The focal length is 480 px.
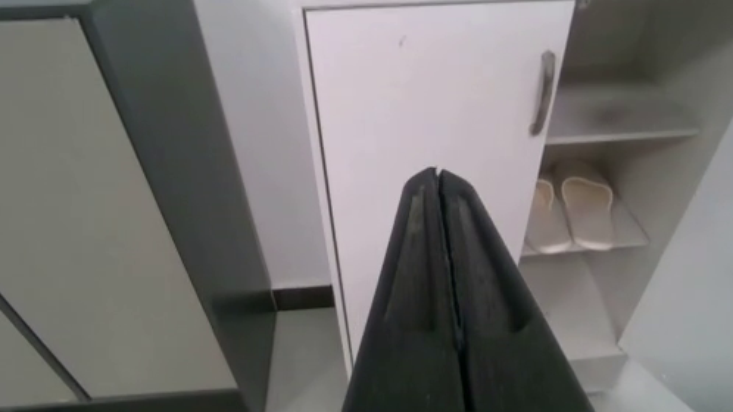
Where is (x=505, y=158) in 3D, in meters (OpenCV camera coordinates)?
(0.157, -0.054, 0.527)

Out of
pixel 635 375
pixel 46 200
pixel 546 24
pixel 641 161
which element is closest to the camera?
pixel 546 24

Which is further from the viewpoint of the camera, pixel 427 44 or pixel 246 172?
pixel 246 172

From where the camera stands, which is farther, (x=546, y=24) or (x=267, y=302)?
(x=267, y=302)

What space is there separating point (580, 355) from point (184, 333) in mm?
657

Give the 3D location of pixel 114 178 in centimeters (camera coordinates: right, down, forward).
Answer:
(-27.2, -3.0, 53.8)

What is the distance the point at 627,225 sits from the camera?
2.485 ft

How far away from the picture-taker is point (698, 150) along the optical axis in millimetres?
601

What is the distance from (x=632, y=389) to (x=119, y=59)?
3.343 ft

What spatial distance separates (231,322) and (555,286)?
0.608 metres

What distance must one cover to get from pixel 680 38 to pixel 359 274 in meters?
0.547

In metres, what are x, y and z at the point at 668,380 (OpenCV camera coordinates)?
(0.496, 0.286, 0.746)

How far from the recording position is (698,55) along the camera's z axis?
596mm

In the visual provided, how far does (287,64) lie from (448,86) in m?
0.354

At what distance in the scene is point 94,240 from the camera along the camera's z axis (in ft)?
1.950

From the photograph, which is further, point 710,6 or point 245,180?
point 245,180

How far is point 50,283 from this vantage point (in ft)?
2.093

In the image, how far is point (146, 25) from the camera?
535 mm

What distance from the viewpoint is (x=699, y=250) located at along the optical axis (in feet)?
2.046

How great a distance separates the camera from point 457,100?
1.575 ft

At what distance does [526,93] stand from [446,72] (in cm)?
8.7

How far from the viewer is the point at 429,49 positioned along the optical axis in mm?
444

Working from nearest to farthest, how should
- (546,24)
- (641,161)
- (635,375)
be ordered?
(546,24), (641,161), (635,375)
